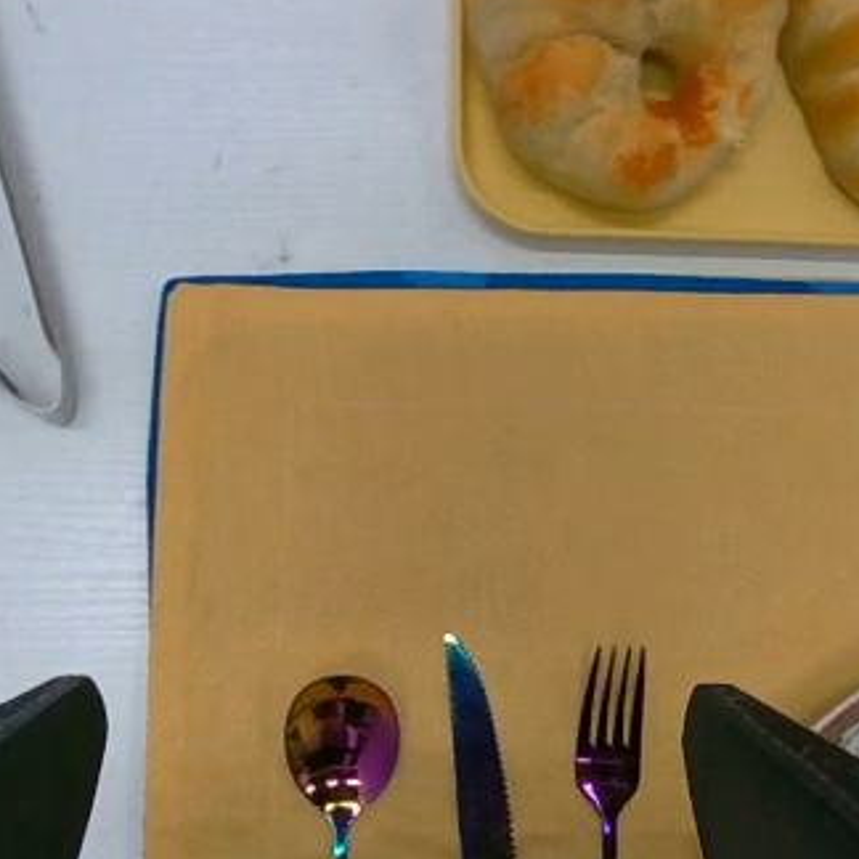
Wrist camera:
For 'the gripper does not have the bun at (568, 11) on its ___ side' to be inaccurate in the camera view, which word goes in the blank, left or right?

right

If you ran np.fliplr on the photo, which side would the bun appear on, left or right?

left

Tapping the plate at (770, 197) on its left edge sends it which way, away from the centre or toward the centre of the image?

away from the centre

